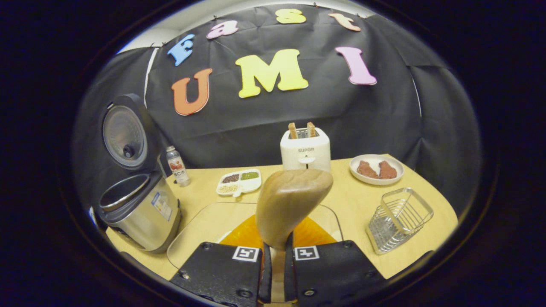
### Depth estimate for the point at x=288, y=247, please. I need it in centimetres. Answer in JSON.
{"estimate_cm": 7.6}

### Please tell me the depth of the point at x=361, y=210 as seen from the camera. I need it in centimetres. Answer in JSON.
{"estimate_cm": 24.9}

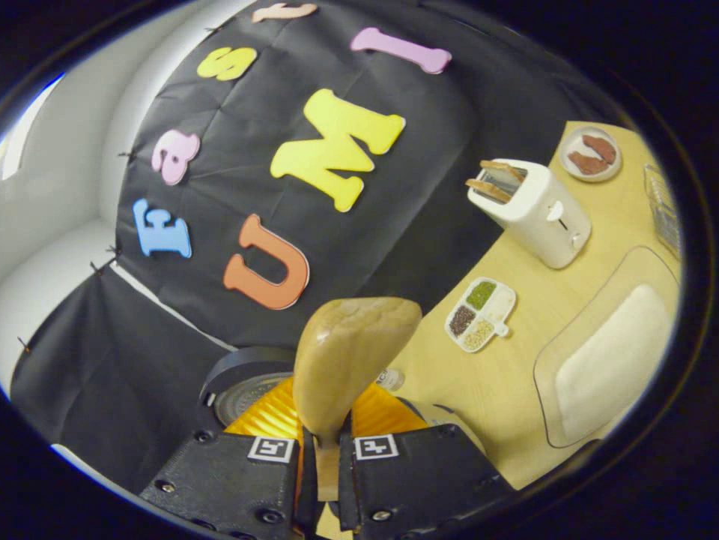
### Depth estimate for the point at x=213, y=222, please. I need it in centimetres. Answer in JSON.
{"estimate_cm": 67.9}

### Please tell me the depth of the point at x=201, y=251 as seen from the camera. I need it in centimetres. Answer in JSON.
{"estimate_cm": 69.7}

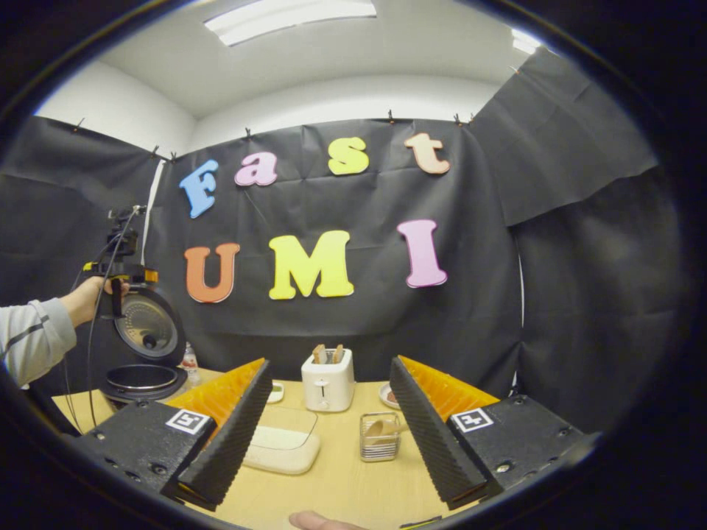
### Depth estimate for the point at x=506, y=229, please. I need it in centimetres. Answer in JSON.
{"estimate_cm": 91.2}

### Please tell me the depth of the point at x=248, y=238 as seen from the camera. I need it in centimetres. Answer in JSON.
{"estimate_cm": 98.4}

